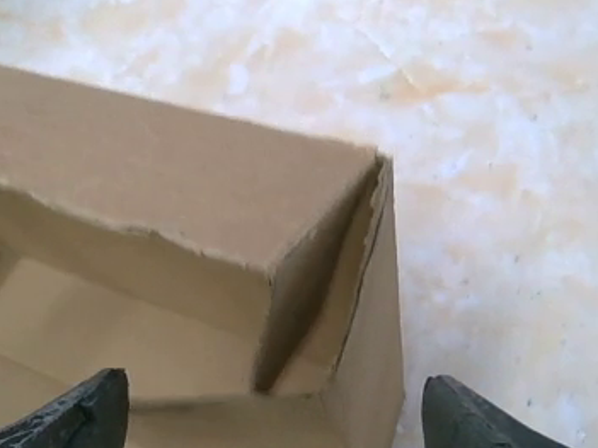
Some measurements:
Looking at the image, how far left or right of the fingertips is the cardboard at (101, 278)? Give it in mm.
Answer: About 97 mm to the left.
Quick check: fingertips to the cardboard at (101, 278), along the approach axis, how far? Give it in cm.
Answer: Close to 16.9 cm.
